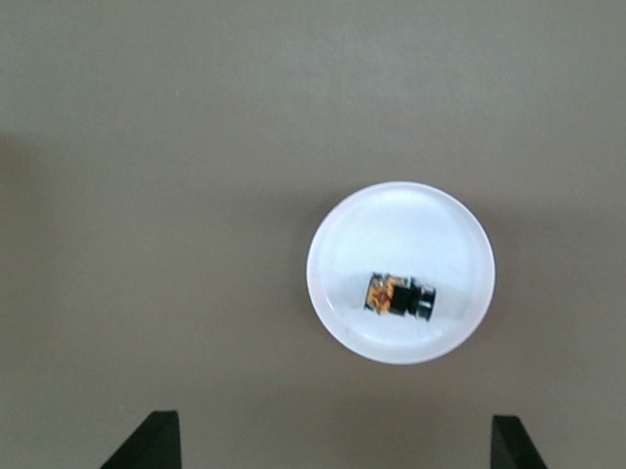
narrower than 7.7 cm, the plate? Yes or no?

No

